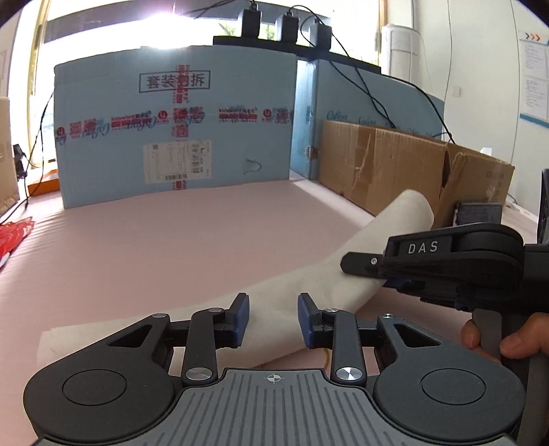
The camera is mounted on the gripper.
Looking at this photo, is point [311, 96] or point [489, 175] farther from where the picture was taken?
Point [311, 96].
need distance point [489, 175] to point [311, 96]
38.3 cm.
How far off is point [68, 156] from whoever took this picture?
32.6 cm.
